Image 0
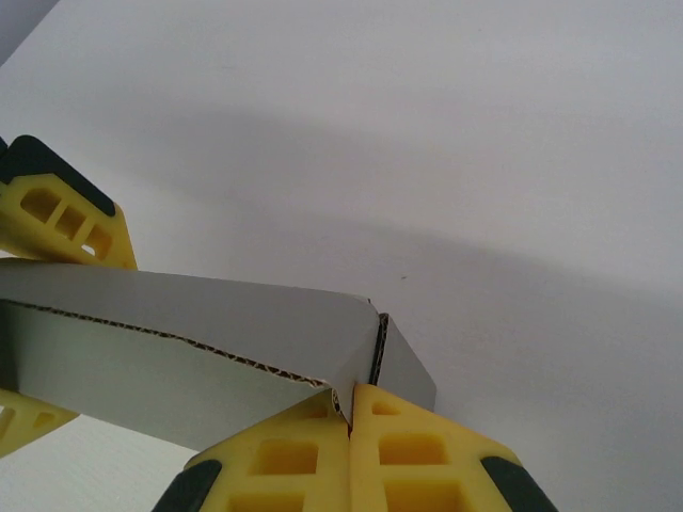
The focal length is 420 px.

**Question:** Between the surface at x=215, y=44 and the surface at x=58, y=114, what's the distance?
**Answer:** 174 millimeters

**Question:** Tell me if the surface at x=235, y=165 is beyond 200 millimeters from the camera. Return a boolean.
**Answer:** True

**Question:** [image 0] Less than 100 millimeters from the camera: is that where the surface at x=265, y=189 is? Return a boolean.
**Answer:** False

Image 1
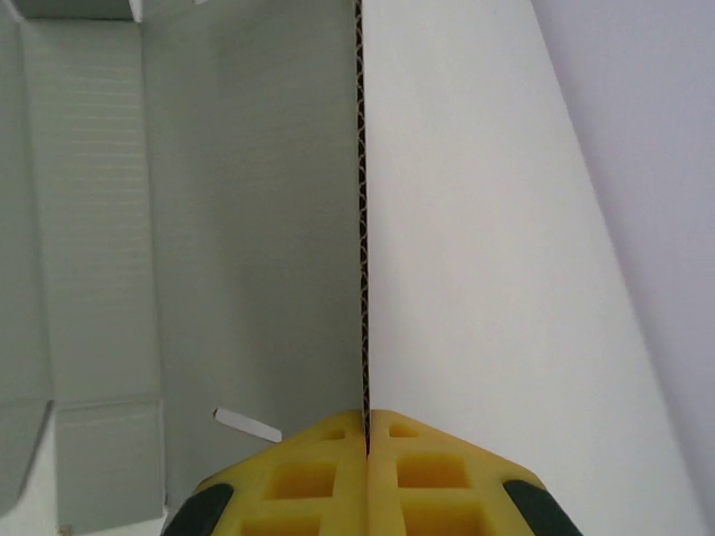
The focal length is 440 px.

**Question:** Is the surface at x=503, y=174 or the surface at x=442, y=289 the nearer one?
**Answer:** It's the surface at x=442, y=289.

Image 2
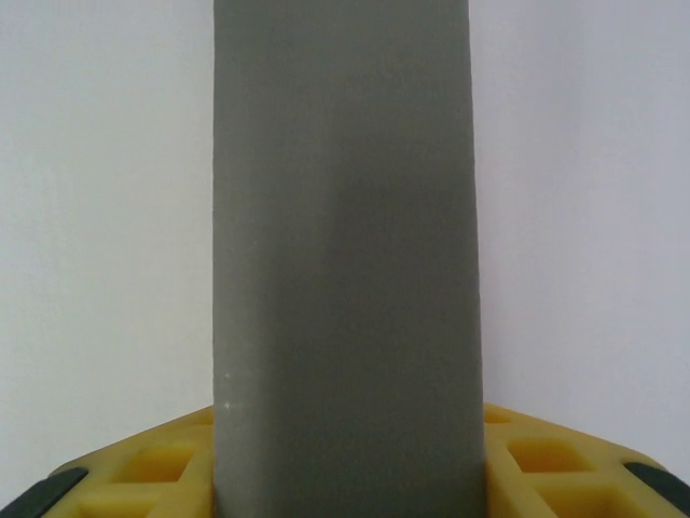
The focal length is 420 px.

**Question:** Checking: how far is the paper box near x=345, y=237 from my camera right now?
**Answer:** Looks like 62 millimeters.

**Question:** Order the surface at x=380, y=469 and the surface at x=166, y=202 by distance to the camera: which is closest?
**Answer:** The surface at x=380, y=469, it seems.

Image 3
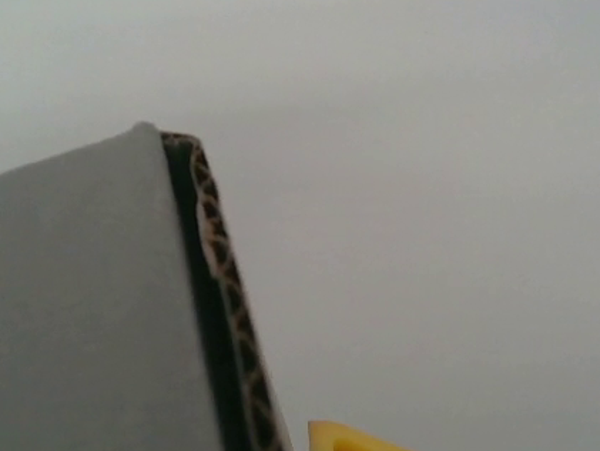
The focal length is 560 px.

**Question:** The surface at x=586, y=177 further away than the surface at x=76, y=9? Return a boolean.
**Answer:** False

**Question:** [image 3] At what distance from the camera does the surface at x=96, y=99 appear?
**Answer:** I'd estimate 317 millimeters.

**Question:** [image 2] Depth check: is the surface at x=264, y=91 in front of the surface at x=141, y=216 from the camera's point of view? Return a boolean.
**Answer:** True

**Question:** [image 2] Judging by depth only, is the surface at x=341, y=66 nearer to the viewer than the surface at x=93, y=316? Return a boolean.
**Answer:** True

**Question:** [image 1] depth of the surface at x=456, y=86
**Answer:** The camera is 373 millimeters from the surface at x=456, y=86.

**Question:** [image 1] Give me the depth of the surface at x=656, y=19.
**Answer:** Roughly 413 millimeters.

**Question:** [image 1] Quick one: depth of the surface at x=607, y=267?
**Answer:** 469 millimeters.

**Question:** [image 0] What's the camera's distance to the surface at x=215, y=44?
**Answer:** Looks like 372 millimeters.

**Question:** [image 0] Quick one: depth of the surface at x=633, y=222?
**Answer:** Depth: 194 millimeters.

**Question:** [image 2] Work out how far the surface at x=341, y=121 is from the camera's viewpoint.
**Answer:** Roughly 63 millimeters.

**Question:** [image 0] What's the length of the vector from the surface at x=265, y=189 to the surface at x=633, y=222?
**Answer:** About 206 millimeters apart.

